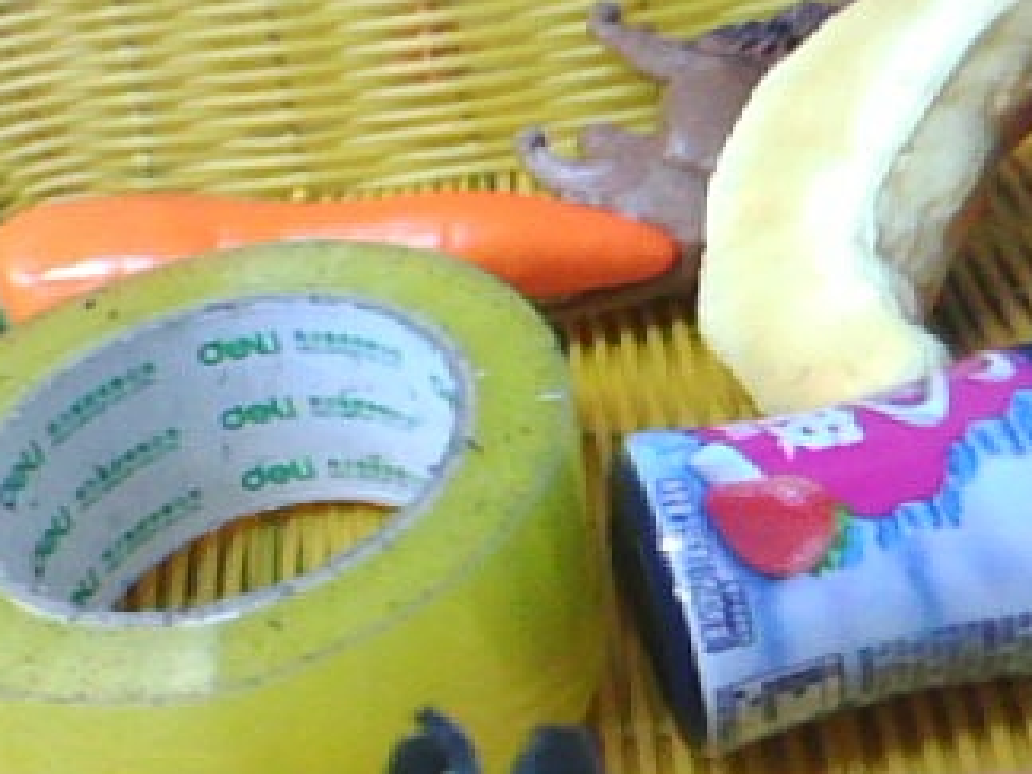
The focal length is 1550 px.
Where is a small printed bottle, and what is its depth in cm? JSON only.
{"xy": [1014, 514], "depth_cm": 21.6}
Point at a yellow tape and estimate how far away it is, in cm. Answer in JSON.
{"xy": [227, 387], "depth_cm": 28.4}
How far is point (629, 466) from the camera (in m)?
0.229
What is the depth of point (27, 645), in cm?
21.4
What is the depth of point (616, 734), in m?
0.246
